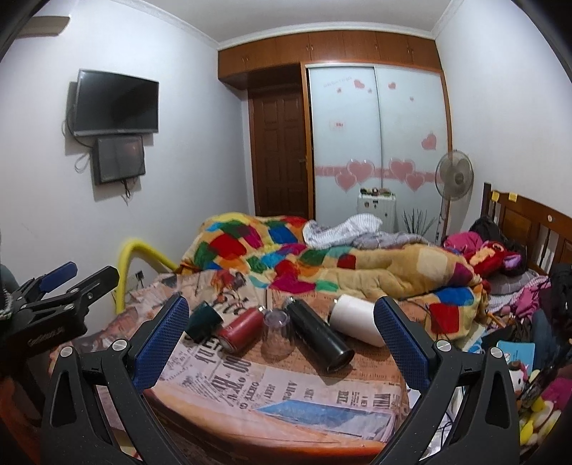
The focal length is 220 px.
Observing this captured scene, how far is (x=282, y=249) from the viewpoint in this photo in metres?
1.141

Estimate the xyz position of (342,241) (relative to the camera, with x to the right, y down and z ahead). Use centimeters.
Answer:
(30.8, 2.3, 104.7)

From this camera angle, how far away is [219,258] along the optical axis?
3.144 feet

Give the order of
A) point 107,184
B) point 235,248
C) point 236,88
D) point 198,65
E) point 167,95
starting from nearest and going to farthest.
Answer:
point 235,248, point 107,184, point 167,95, point 198,65, point 236,88

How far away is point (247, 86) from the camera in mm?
2624

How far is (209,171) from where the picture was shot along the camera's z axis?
231.1 centimetres

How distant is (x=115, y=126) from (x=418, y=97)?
2.739 metres

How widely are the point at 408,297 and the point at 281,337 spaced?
54.1cm

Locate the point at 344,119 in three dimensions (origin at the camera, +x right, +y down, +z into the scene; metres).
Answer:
(0.690, -1.238, 2.025)

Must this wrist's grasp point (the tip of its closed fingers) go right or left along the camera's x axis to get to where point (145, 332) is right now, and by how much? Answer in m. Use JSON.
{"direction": "left", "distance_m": 0.061}

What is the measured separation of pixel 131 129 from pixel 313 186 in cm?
185.6

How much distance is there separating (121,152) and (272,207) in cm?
236.2

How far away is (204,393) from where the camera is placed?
33.6 centimetres

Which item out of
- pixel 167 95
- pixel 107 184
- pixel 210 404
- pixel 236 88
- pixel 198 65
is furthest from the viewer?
pixel 236 88

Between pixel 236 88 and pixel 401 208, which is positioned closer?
pixel 401 208

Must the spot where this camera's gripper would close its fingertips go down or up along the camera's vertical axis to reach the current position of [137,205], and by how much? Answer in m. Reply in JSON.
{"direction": "up", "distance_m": 0.274}

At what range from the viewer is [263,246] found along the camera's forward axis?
118.0 centimetres

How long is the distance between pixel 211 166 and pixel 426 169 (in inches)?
93.92

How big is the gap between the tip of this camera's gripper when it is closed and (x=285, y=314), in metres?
0.339

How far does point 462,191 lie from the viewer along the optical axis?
1.394m

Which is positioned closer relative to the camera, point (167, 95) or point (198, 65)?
point (167, 95)

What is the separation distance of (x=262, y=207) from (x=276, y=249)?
2232 millimetres

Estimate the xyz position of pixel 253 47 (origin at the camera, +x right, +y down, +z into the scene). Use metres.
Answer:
(-0.305, -2.276, 1.924)

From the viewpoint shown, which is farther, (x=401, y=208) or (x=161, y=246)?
(x=401, y=208)

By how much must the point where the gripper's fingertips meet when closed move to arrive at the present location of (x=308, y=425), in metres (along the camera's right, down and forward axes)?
(0.048, 0.281, 0.140)

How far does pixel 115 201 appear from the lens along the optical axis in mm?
1201

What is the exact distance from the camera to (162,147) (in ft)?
5.204
